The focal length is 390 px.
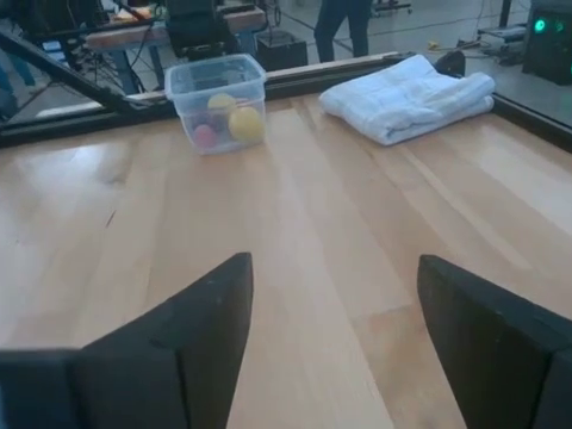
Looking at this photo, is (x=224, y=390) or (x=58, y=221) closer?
(x=224, y=390)

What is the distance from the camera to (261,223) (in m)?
0.359

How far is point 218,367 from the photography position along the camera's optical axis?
7.9 centimetres

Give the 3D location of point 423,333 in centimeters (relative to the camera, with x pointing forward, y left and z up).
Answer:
(23.5, -8.5, -7.3)

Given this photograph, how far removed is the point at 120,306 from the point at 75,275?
0.068 meters

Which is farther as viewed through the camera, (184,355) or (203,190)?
(203,190)

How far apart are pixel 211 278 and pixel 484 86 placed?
0.473 metres

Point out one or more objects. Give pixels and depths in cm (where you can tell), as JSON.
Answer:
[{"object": "clear tupperware", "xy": [216, 100]}, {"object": "yellow lemon", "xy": [244, 122], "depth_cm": 47.9}]

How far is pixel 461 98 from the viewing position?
0.450 metres

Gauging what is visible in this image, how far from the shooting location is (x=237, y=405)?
0.215 m

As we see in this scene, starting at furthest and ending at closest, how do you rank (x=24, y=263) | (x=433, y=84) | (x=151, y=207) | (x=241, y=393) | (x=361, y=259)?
(x=433, y=84) → (x=151, y=207) → (x=24, y=263) → (x=361, y=259) → (x=241, y=393)

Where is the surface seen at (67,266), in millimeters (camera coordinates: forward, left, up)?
(345, 189, -45)

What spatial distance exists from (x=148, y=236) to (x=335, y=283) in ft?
0.609

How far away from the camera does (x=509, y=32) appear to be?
3459 mm

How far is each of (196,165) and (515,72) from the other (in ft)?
11.798

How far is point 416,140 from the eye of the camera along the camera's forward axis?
0.459m

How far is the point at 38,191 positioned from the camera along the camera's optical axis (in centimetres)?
48.1

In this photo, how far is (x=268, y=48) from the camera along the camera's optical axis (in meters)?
2.372
